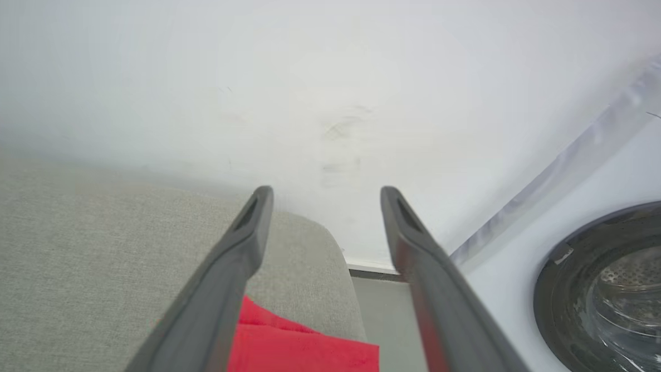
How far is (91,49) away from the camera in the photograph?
0.368m

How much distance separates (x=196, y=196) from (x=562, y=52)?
67.1 cm

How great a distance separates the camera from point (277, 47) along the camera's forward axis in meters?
0.409

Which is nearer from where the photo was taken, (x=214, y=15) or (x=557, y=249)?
(x=214, y=15)

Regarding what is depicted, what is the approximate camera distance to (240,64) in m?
0.417

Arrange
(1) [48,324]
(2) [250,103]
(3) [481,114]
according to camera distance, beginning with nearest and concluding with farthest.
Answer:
(1) [48,324] < (2) [250,103] < (3) [481,114]

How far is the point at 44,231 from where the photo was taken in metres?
0.260

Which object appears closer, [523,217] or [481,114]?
[481,114]

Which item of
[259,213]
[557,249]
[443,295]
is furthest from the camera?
[557,249]

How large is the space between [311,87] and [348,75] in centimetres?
6.7

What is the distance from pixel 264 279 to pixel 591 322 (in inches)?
31.55

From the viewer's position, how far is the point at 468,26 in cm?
42.9

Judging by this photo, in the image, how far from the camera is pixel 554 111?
55.2 cm

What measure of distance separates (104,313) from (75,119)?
0.366 metres

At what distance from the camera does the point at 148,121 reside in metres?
0.448

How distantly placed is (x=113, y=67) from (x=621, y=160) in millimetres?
918

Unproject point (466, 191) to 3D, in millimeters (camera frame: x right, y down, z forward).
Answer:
(327, 12, 665)

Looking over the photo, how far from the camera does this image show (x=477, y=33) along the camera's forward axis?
43.8cm

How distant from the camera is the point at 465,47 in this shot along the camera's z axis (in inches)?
17.67

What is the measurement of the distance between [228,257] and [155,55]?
1.465ft

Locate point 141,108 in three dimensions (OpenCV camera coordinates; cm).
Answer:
(-31.4, -12.8, 43.2)

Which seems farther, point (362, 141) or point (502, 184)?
point (502, 184)

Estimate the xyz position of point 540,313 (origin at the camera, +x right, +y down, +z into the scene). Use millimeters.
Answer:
(520, 316, 677)
